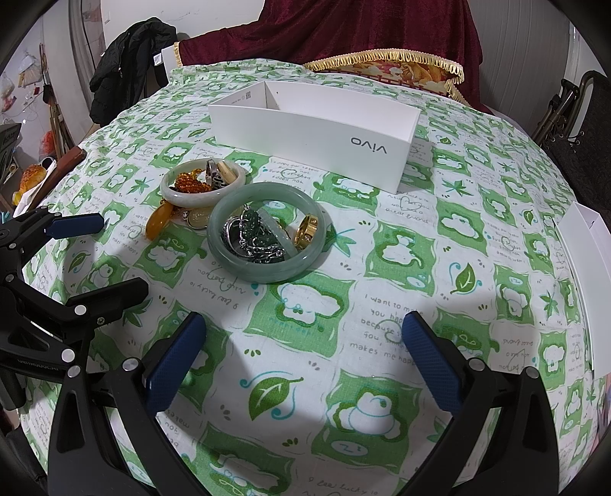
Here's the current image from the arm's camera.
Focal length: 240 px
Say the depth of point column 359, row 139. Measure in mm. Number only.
146
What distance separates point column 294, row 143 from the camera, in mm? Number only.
175
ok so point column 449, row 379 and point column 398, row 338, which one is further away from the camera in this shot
point column 398, row 338
